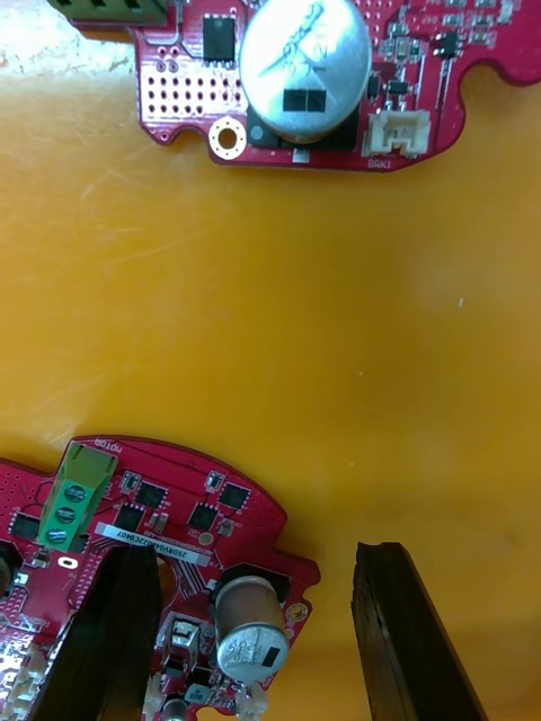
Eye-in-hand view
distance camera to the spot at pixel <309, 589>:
12 cm
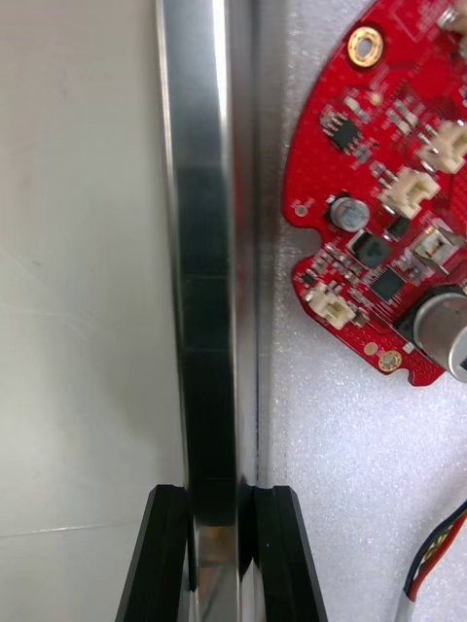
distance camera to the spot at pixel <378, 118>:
8 cm
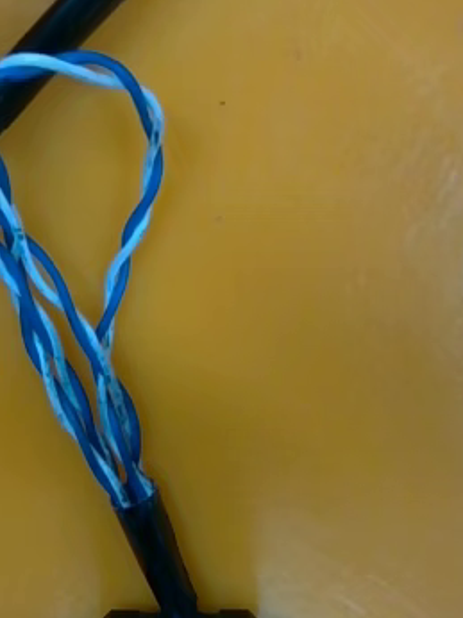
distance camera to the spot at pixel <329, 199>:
8 cm
